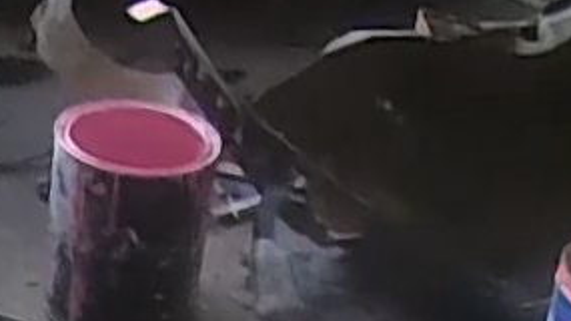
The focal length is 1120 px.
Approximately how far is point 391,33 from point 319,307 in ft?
0.99

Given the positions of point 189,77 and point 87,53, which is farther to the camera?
point 87,53

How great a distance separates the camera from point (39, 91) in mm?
1395

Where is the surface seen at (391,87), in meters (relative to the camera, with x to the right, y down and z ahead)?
(0.114, -0.079, 1.249)

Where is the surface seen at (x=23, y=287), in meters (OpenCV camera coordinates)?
(-0.276, 0.133, 1.155)

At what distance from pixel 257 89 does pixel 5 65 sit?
39.0cm

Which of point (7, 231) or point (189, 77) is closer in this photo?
point (189, 77)

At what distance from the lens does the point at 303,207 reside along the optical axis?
107.7 centimetres

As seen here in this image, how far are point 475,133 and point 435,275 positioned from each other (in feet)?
0.91

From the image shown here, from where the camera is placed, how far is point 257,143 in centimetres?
101.6

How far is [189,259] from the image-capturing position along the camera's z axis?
3.466ft

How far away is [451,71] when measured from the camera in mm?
1253

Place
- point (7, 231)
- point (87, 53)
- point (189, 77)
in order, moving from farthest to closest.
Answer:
point (87, 53) → point (7, 231) → point (189, 77)

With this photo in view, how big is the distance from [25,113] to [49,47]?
0.308 ft

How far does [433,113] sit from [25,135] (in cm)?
47.8

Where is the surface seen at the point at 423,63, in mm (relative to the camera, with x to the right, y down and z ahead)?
(145, -102, 1225)

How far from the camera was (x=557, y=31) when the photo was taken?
1.26m

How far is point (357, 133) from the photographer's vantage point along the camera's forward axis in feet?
4.33

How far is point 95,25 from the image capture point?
2.17 metres

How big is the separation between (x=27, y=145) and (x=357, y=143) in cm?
39.1

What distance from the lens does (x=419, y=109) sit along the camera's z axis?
1.29 m

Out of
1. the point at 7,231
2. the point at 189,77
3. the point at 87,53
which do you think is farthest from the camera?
the point at 87,53
